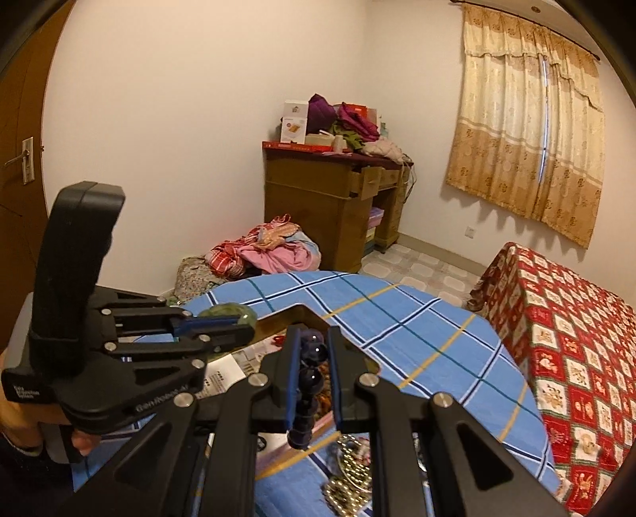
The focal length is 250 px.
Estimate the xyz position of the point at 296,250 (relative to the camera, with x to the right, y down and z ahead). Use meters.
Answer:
(-0.072, -0.106, 1.252)

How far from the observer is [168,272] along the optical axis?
1.096 m

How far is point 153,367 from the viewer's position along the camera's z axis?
0.098 m

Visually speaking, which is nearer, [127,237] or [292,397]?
[292,397]

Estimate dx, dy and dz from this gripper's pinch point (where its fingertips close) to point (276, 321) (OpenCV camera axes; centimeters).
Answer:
(-4.6, 2.8, 18.2)

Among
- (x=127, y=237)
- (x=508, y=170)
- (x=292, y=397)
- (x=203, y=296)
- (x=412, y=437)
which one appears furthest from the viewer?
(x=508, y=170)

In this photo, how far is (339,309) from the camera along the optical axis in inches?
15.14

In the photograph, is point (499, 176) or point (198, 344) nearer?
point (198, 344)

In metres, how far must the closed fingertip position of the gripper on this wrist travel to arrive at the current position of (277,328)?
0.205

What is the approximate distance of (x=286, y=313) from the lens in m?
0.318

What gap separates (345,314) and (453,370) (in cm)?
18.7

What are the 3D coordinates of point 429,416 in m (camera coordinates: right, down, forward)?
(0.038, 0.046, 0.060)

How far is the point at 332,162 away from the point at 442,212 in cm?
130.0

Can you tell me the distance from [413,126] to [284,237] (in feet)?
5.056

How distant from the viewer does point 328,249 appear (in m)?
1.325

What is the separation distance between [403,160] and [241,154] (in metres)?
1.213

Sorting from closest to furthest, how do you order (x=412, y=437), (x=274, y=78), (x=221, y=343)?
(x=412, y=437), (x=221, y=343), (x=274, y=78)

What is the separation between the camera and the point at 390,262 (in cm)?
189.1

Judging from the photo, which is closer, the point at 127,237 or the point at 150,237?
the point at 127,237

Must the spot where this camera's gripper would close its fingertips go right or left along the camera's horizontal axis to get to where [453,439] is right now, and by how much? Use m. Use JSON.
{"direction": "right", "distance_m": 0.038}

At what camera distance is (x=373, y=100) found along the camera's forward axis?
5.838 ft

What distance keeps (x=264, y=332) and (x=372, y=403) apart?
0.835ft

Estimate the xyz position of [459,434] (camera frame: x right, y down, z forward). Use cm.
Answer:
(4.5, 4.9, 5.1)

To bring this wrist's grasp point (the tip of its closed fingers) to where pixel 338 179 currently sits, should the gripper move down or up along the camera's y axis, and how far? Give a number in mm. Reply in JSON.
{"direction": "up", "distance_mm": 481}

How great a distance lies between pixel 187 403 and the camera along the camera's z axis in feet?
0.206

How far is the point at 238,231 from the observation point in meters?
1.389

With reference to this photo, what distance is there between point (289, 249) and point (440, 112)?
1709 millimetres
